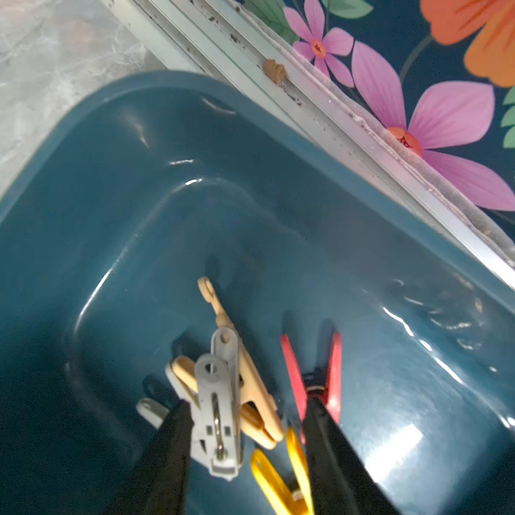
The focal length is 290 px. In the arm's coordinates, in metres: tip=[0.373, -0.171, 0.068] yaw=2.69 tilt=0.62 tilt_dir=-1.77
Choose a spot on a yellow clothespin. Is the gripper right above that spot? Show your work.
Yellow clothespin: at (287, 498)
Where the gripper would land: (255, 381)
Error right in the image ≈ 0.013 m
Error up in the image ≈ -0.050 m
Image right, in the arm's axes = (cos(yaw), sin(yaw)) = (cos(2.69), sin(2.69)) = (-0.900, 0.436)
Image up, in the arm's axes = (-sin(yaw), cos(yaw)) = (-0.436, -0.900)
Move = error right × image right + error up × image up = 0.013 × (-0.900, 0.436) + (-0.050) × (-0.436, -0.900) = (0.010, 0.051) m
Goal = tip + move = (0.373, -0.171) + (0.010, 0.051) = (0.383, -0.120) m
Distance to move = √(0.010² + 0.051²) = 0.052 m
Lined up (within 0.02 m)? 0.052 ≥ 0.02, so no
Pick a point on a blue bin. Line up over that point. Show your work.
Blue bin: at (170, 186)
Where the gripper would land: (255, 381)
Error right in the image ≈ -0.046 m
Error up in the image ≈ 0.089 m
Image right, in the arm's axes = (cos(yaw), sin(yaw)) = (cos(2.69), sin(2.69)) = (-0.900, 0.436)
Image up, in the arm's axes = (-sin(yaw), cos(yaw)) = (-0.436, -0.900)
Move = error right × image right + error up × image up = -0.046 × (-0.900, 0.436) + 0.089 × (-0.436, -0.900) = (0.003, -0.100) m
Goal = tip + move = (0.373, -0.171) + (0.003, -0.100) = (0.376, -0.271) m
Distance to move = √(0.003² + (-0.100)²) = 0.100 m
Lined up to begin with (within 0.02 m)? 0.100 ≥ 0.02, so no
